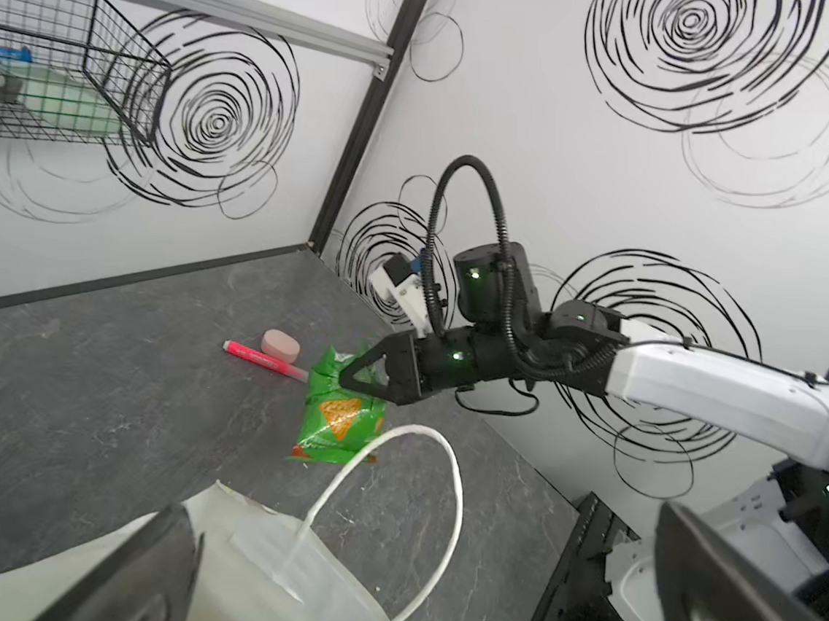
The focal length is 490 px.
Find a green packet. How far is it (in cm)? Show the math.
Position in the image: (341, 425)
Edge pixels: (306, 401), (384, 419)
Apparent size = sqrt((384 - 306)**2 + (419 - 401)**2) = 80 px
Actual size ~ 8.7 cm
Depth = focal length * actual size / apparent size = 490 * 8.7 / 80 = 53.3 cm
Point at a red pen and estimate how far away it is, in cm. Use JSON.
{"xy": [234, 349], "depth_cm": 72.8}
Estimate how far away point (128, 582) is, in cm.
7.3
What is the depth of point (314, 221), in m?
1.085
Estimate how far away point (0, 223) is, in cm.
61.5
